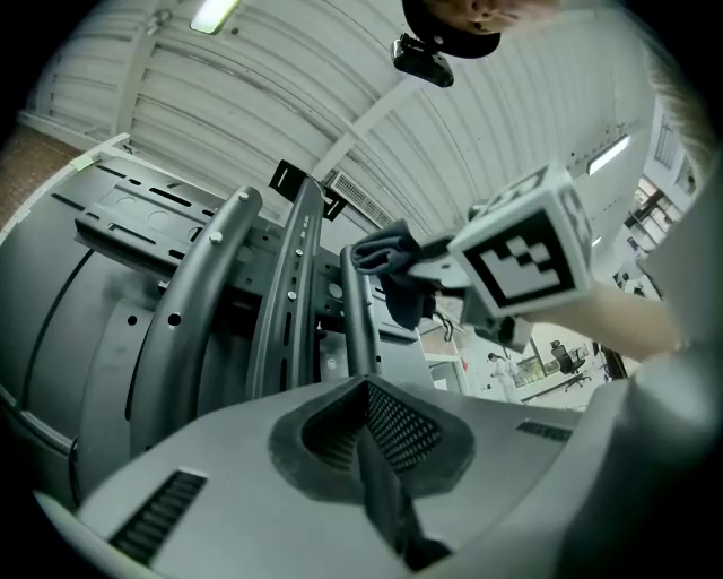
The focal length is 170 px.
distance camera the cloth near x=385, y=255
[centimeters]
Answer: approximately 18.3 cm
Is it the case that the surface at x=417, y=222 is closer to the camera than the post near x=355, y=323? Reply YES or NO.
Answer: NO
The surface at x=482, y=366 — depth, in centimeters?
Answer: approximately 378.0 cm
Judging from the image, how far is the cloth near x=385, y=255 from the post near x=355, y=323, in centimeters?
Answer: approximately 10.8 cm
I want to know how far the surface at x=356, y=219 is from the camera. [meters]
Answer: approximately 1.507 m
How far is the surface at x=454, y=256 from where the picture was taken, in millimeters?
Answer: approximately 96 mm
